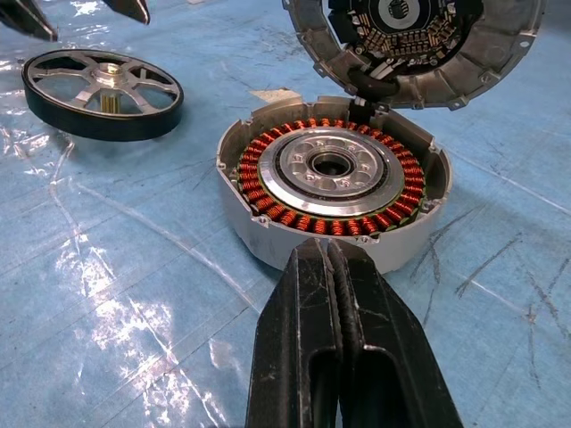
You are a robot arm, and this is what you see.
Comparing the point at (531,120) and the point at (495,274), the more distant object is the point at (531,120).
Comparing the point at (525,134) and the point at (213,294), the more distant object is the point at (525,134).
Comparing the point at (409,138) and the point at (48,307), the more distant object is the point at (409,138).
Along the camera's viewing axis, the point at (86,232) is 16.0 centimetres out.
